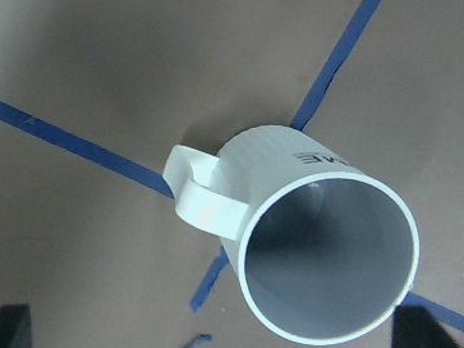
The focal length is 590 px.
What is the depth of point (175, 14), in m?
0.33
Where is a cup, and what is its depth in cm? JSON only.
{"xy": [320, 239], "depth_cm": 33.0}
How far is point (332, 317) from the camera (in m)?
0.29
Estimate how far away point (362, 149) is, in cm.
35.7
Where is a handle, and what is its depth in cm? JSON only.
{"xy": [217, 214], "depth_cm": 26.4}
